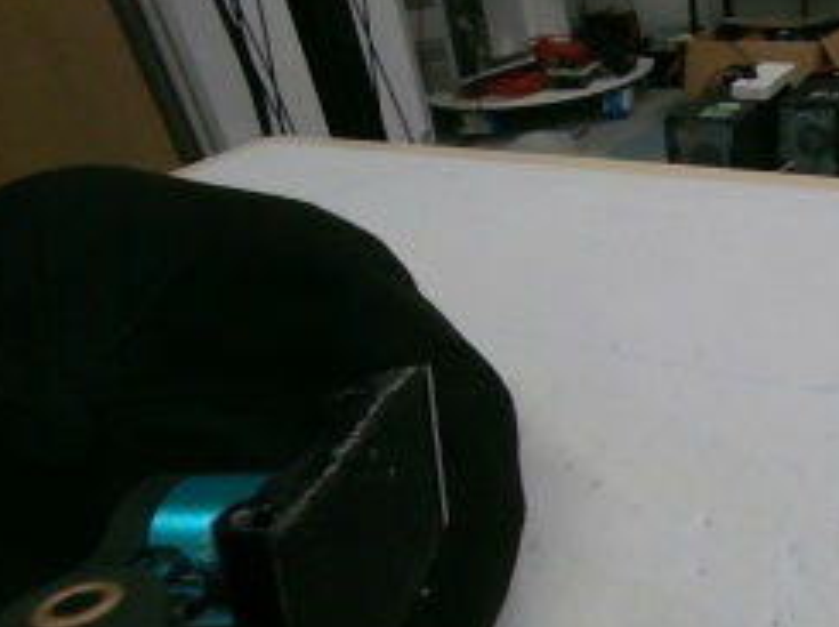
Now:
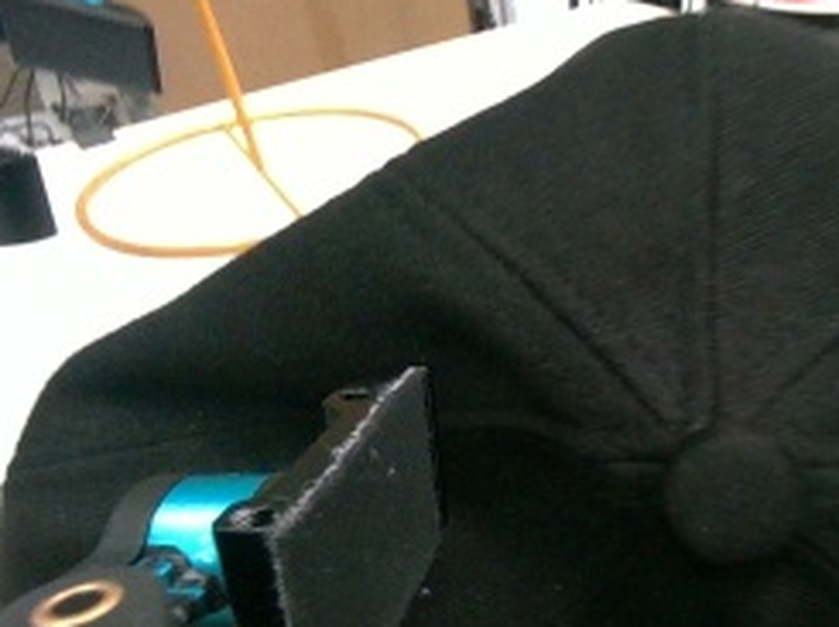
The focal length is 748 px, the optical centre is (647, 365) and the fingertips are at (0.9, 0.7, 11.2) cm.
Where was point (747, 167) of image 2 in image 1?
[62, 256]
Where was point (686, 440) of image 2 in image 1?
[24, 409]
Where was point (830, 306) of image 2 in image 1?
[121, 320]
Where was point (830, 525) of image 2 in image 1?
[133, 437]
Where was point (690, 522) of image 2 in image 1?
[26, 450]
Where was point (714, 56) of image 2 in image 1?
[42, 195]
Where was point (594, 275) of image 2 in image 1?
out of view
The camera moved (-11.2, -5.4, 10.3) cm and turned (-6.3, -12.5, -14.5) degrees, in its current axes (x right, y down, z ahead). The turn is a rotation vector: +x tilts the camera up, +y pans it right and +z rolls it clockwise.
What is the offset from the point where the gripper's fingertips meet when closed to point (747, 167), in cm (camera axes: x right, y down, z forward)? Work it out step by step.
Match in image 1: (62, 256)
Lens distortion: small
Without the rotation = (62, 256) rotated by (6.3, 12.5, 14.5) degrees = (325, 79)
Shift in x = 325 − 747 = -422 px
Pixels from centre = 325 − 647 = -322 px
Depth = (focal length × move right − pixels from centre × move ahead) ÷ shift = (748 × (-11.2) − (-322) × 10.3) ÷ (-422) = (-8377.6 − (-3316.6)) ÷ (-422) = -5061 ÷ (-422) = 12.0 cm
Right of the camera = (x − centre x) × depth ÷ focal length = (747 − 647) × 12.0 ÷ 748 = 1.6 cm
Down from the camera = (y − centre y) × depth ÷ focal length = (167 − 365) × 12.0 ÷ 748 = -3.2 cm
Offset = (right, down, depth) − fingertips = (1.6, -3.2, 12.0) − (0.9, 0.7, 11.2) = (0.7, -3.9, 0.8) cm
Would the fingertips close on that exact spot? no
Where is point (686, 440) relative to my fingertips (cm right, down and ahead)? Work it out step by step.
Match in image 1: (24, 409)
Lens distortion: small
Without the rotation = (24, 409) rotated by (6.3, 12.5, 14.5) degrees = (272, 208)
Shift in x = 272 − 686 = -414 px
Pixels from centre = 272 − 647 = -375 px
Depth = (focal length × move right − pixels from centre × move ahead) ÷ shift = (748 × (-11.2) − (-375) × 10.3) ÷ (-414) = (-8377.6 − (-3862.5)) ÷ (-414) = -4515.1 ÷ (-414) = 10.9 cm
Right of the camera = (x − centre x) × depth ÷ focal length = (686 − 647) × 10.9 ÷ 748 = 0.6 cm
Down from the camera = (y − centre y) × depth ÷ focal length = (440 − 365) × 10.9 ÷ 748 = 1.1 cm
Offset = (right, down, depth) − fingertips = (0.6, 1.1, 10.9) − (0.9, 0.7, 11.2) = (-0.3, 0.4, -0.3) cm
Would the fingertips close on that exact spot? yes
